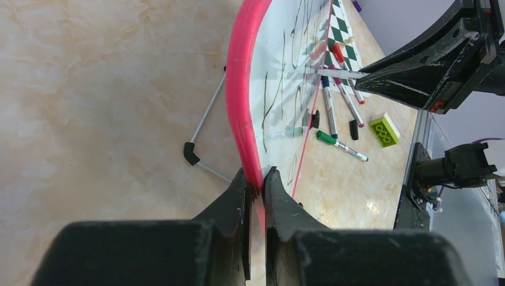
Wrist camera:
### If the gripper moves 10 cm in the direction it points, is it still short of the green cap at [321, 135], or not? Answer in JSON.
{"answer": true}

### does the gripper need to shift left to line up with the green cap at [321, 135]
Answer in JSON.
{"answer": false}

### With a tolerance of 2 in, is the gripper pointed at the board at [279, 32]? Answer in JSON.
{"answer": false}

